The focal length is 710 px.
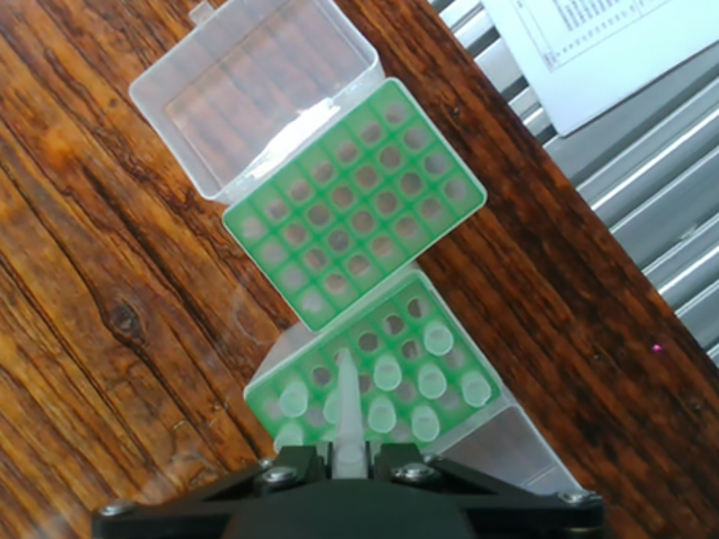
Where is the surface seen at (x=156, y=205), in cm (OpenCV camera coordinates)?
(-15.0, -4.8, 52.5)

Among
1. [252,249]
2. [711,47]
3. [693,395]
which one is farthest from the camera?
[693,395]

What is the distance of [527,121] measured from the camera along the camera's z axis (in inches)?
20.05

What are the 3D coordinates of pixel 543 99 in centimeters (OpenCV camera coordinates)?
(13.1, -12.1, 50.5)

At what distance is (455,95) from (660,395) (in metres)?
0.27

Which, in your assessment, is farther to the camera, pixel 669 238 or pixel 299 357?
pixel 669 238

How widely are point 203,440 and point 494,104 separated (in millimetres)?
333

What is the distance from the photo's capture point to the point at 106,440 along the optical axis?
21.67 inches

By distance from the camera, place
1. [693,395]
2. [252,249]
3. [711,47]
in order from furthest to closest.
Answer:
[693,395] > [711,47] > [252,249]

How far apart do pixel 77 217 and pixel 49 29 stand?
13.6 cm

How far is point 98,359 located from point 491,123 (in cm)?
34.2

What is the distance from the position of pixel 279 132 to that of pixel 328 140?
0.299ft

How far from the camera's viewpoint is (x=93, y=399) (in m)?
0.55

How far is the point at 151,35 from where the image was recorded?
1.670 feet

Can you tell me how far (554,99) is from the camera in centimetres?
50.5

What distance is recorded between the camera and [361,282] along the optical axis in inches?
15.41

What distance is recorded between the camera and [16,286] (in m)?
0.54

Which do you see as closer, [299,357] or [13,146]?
[299,357]

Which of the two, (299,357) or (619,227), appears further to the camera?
(619,227)

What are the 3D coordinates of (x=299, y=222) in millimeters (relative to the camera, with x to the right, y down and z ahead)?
(-33, -26, 387)

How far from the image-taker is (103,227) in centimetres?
52.8

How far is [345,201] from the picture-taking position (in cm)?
38.5

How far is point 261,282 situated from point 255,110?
0.443ft
